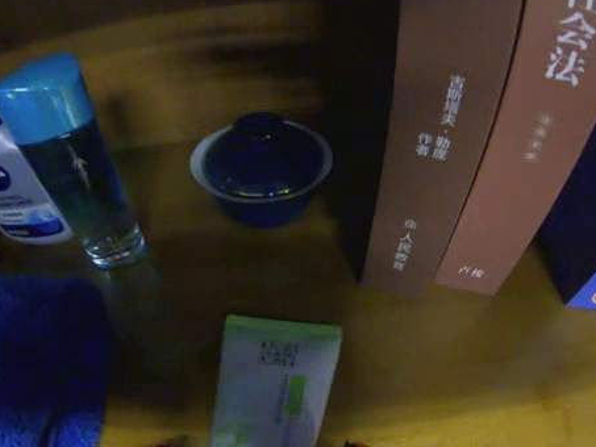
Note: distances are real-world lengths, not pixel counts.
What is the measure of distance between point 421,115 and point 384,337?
4.76 inches

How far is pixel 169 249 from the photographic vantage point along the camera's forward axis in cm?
23.8

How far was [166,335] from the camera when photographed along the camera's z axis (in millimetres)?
198

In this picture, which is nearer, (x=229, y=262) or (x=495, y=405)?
(x=495, y=405)

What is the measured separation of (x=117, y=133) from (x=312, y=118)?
0.144 metres

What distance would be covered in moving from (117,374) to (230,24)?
23.7 centimetres

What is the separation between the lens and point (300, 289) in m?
0.217

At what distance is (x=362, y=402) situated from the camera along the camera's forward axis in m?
0.173

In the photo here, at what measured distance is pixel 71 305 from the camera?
15.8cm

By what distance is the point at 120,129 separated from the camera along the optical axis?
11.67 inches

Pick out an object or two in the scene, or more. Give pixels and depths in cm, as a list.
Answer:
- wooden worktop (524,413): 16.4 cm

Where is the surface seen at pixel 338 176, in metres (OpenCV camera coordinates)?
(0.026, -0.035, 0.275)

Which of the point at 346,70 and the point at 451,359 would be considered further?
the point at 346,70

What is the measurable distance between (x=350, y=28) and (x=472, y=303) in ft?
0.648

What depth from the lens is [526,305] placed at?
208mm

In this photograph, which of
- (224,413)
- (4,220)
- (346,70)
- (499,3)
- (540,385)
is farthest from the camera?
(346,70)

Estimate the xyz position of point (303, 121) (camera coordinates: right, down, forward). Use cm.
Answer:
(0.5, -8.3, 29.9)

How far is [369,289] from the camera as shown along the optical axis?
21.7 cm
